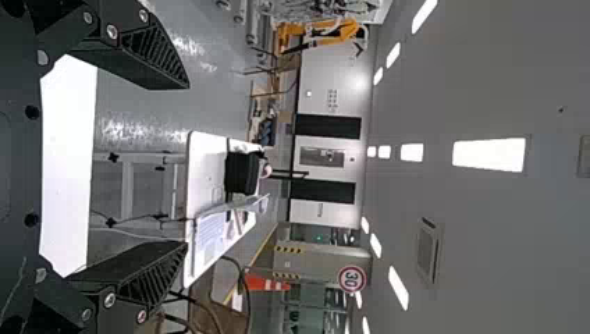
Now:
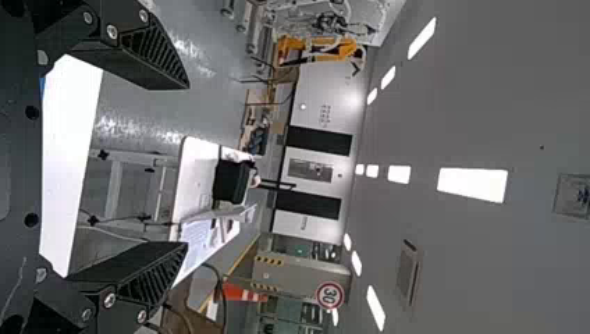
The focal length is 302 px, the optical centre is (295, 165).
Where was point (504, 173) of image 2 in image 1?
[522, 141]
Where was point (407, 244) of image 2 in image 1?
[425, 221]
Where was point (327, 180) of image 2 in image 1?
[340, 165]
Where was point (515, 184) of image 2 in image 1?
[535, 151]
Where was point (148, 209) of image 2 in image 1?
[164, 208]
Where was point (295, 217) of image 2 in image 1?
[311, 205]
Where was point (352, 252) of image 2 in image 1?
[371, 235]
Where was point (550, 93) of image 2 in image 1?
[567, 52]
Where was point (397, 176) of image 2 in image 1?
[410, 154]
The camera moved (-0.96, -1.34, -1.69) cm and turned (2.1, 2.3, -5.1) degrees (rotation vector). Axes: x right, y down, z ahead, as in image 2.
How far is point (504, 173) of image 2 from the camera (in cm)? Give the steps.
Same point in image 1: (522, 141)
Lens distortion: small
With the camera's turn undone = (522, 141) rotated by (-2.1, -2.3, 5.1) degrees = (504, 172)
Parallax in y = 172 - 173 = -1 px, too small to triangulate
Depth by eye ~ 241.5 cm
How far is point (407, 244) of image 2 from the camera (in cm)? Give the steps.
Same point in image 1: (425, 221)
Lens distortion: small
With the camera's turn undone = (425, 221) rotated by (-2.1, -2.3, 5.1) degrees = (406, 242)
Parallax in y = 242 - 244 = -2 px, too small to triangulate
Depth by eye ~ 417.7 cm
